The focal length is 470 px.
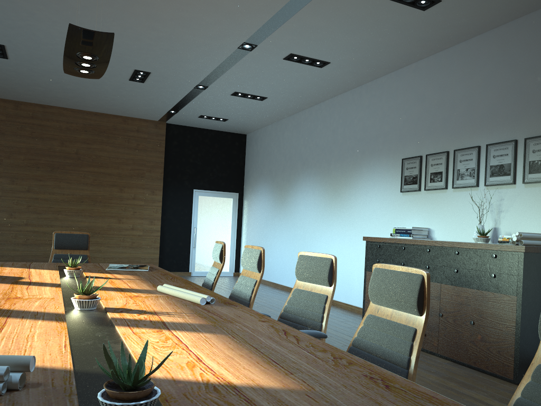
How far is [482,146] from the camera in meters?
5.48

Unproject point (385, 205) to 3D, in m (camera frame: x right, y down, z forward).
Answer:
(1.72, -0.29, 7.02)

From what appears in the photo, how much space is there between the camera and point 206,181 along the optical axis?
11.8 meters

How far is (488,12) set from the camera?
5046 mm

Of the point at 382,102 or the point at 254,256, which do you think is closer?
the point at 254,256

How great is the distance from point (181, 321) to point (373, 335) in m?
0.93

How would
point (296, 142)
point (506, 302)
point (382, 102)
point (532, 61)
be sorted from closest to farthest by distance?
point (506, 302), point (532, 61), point (382, 102), point (296, 142)

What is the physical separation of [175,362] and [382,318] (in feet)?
3.63

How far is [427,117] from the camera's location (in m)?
6.31

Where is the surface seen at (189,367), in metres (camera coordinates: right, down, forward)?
(-0.27, 0.47, 1.54)

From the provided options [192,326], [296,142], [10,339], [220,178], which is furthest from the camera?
[220,178]

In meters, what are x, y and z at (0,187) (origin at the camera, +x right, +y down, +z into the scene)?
(-5.66, -0.77, 9.81)

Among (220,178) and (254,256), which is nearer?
(254,256)

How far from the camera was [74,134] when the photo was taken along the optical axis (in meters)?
10.4

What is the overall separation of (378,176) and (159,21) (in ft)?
12.4

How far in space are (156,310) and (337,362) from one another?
119cm

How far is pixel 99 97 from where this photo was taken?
9.28 meters

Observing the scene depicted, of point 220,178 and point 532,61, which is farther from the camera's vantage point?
point 220,178

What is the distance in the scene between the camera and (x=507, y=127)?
5.18m

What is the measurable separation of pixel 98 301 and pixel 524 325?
142 inches

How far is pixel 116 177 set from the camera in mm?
10793

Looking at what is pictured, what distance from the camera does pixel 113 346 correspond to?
1762 millimetres

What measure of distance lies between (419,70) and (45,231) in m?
8.20
